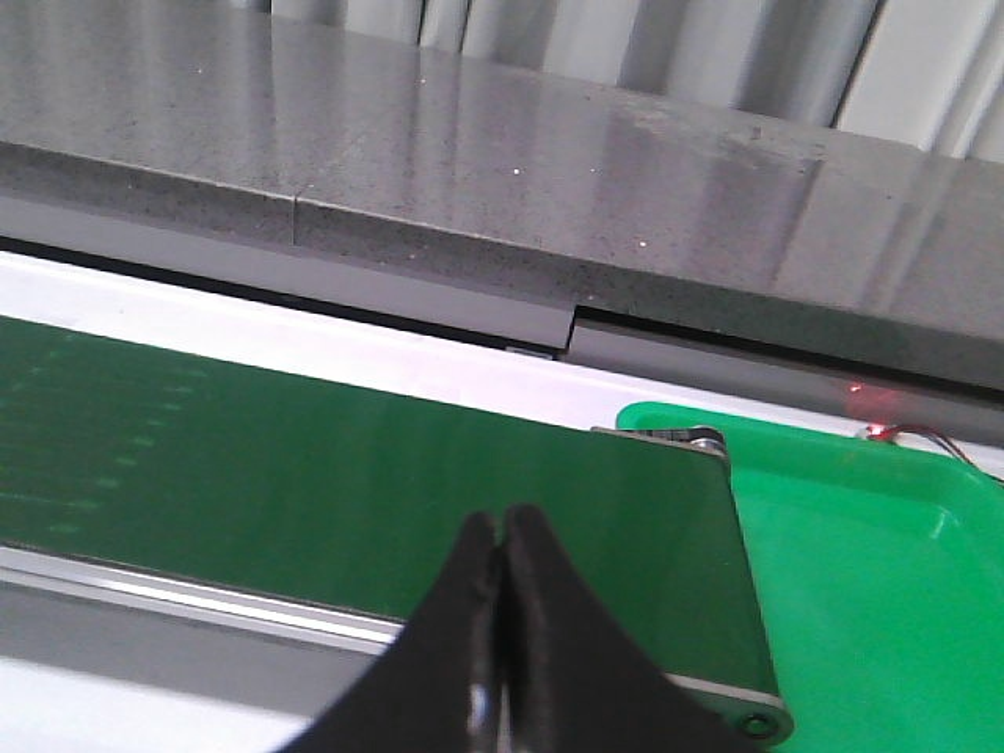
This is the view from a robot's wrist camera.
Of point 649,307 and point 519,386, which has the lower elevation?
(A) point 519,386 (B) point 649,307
(A) point 519,386
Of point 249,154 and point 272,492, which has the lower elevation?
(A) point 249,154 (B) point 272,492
(B) point 272,492
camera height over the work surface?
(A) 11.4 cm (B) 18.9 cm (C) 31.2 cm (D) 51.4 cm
(C) 31.2 cm
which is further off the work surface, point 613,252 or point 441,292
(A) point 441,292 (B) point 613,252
(B) point 613,252
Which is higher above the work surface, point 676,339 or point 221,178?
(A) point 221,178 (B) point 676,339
(A) point 221,178
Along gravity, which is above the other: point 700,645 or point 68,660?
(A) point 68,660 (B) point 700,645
(B) point 700,645
